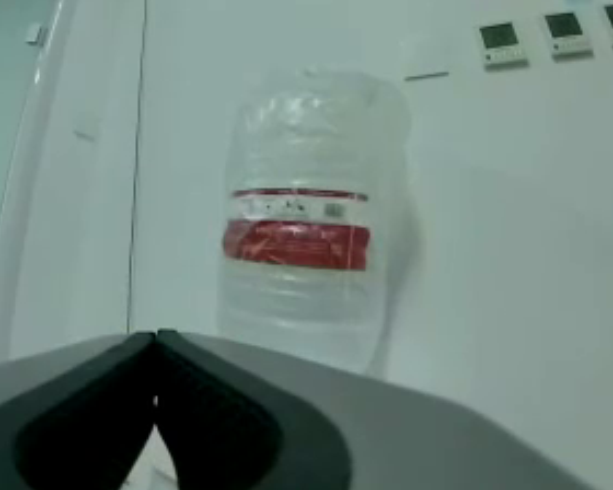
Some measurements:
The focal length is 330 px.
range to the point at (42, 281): 0.80 m
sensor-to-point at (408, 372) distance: 0.63 m
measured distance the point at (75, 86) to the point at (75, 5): 0.33 m
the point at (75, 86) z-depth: 0.82 m
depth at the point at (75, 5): 0.76 m
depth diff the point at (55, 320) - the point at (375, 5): 0.17 m
